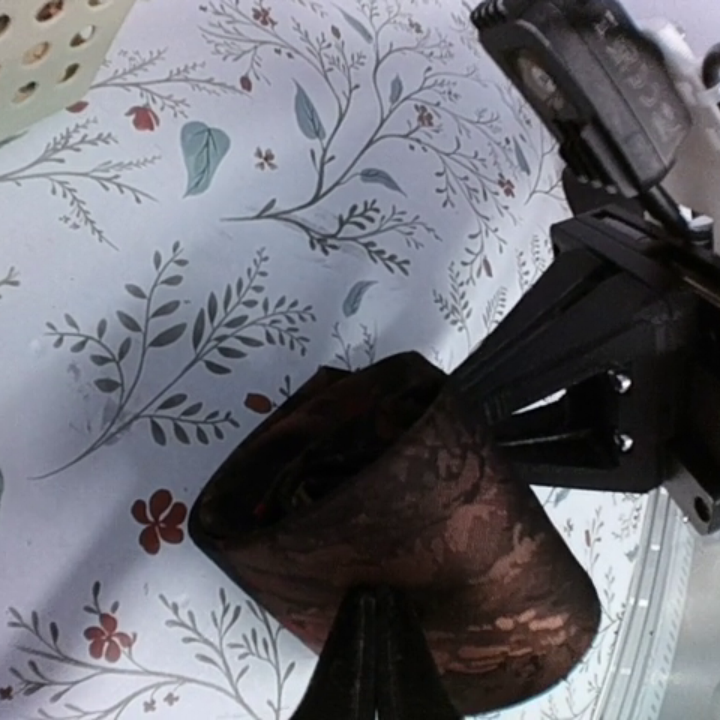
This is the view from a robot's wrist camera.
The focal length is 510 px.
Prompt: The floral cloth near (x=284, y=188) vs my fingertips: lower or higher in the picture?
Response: higher

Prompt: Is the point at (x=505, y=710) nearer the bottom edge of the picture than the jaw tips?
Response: yes

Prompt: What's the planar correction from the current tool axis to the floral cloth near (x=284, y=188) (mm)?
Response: 35 mm left, 64 mm up

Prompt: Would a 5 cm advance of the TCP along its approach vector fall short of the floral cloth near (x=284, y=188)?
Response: yes

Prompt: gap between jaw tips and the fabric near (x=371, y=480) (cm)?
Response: about 3.1 cm

